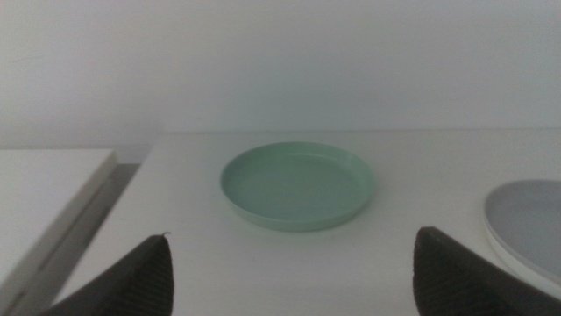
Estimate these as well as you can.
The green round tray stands 2.0 centimeters high.
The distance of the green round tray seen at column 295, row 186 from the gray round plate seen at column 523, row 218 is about 25.0 centimeters.
